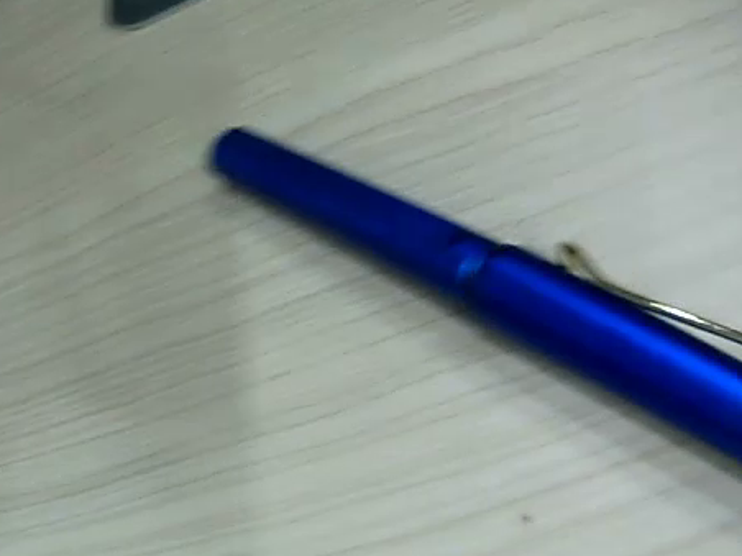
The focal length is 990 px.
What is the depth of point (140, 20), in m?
0.261
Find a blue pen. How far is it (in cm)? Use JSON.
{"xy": [568, 319], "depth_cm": 14.3}
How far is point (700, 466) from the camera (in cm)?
12.6
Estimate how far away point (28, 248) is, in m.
0.231
